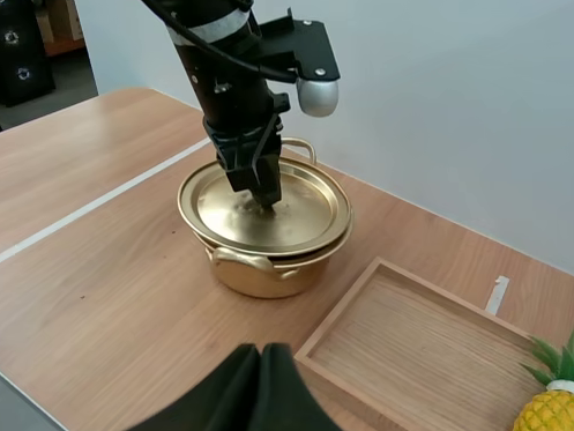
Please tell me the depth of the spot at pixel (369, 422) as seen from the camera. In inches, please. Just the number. 13.9
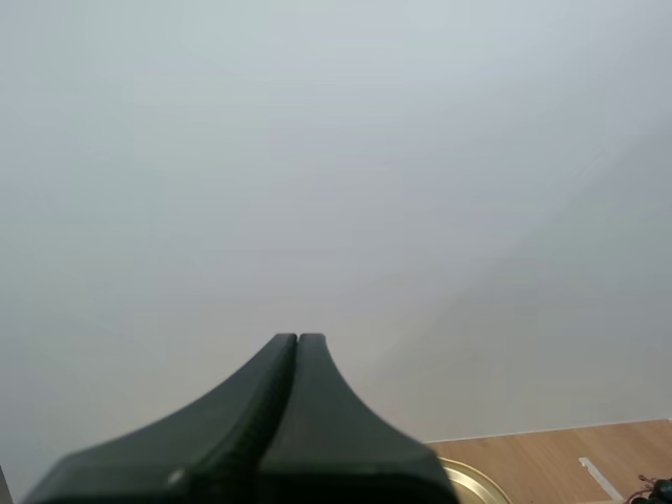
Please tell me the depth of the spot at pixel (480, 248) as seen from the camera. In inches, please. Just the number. 19.9
